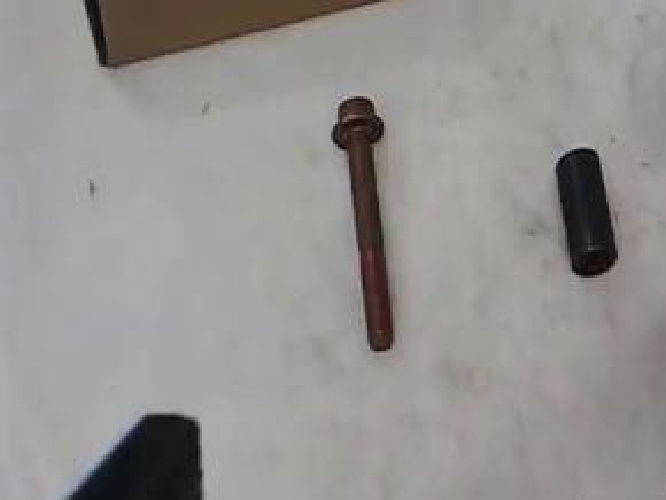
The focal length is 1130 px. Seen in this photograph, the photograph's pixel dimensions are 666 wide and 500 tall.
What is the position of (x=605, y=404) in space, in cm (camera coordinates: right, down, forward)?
(8.4, 4.8, 34.7)

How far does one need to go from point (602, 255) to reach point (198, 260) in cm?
12.6

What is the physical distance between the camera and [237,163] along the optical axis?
369 mm

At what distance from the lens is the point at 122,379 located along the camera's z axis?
344 millimetres

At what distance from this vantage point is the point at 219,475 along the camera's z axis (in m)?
0.339

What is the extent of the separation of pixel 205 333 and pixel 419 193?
0.264 ft

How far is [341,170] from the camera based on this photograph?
370mm

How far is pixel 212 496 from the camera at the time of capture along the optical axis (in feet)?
1.106

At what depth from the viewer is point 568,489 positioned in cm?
33.9

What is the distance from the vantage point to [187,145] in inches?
14.61

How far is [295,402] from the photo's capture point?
0.346 m

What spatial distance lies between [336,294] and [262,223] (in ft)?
0.108

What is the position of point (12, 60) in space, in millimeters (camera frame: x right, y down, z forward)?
(-104, -62, 380)
